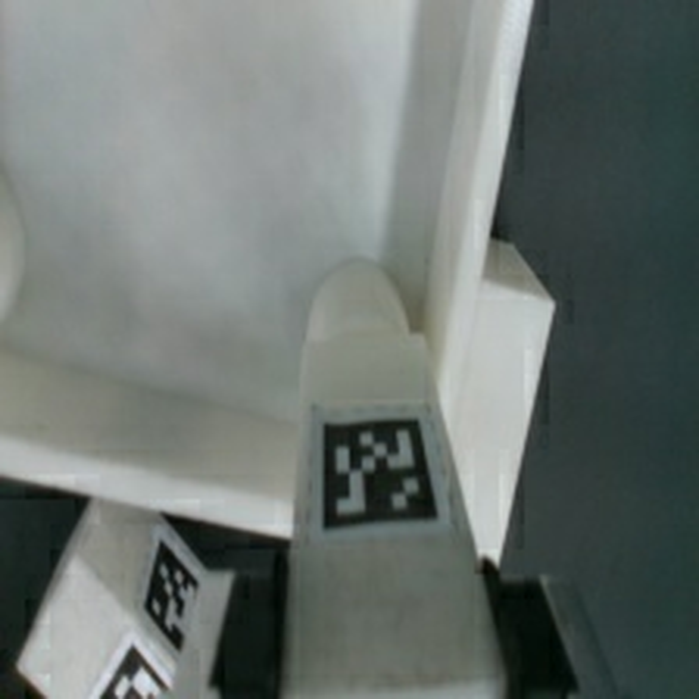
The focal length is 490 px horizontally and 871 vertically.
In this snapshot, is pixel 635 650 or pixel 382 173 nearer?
pixel 382 173

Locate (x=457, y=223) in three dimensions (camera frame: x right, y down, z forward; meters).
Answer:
(0.027, -0.018, 0.130)

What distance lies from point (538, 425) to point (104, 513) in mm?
143

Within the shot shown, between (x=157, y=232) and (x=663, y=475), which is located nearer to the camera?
(x=157, y=232)

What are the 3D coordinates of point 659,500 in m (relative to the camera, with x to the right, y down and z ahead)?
(0.116, 0.033, 0.188)

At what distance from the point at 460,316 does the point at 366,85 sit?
0.045 m

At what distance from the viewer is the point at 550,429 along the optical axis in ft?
0.575

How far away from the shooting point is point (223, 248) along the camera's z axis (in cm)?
14.6

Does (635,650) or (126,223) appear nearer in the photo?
(126,223)

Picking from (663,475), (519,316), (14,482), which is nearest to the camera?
(519,316)

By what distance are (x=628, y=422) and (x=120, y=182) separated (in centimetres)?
17.4

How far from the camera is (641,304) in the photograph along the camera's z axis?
0.168 metres

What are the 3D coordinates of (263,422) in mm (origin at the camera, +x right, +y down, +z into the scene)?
(-29, 14, 156)

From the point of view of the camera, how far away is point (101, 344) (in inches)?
5.84

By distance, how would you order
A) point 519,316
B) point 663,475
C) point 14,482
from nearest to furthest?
point 519,316 < point 14,482 < point 663,475

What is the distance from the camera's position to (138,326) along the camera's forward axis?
0.487ft

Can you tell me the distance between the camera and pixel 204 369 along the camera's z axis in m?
0.153

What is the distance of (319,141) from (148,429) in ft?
0.224

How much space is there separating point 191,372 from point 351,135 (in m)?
0.064

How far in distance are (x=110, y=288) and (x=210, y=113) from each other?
4.2cm

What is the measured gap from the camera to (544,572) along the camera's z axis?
0.623 feet

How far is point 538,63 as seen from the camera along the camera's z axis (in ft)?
0.479

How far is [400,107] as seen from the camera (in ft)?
0.462
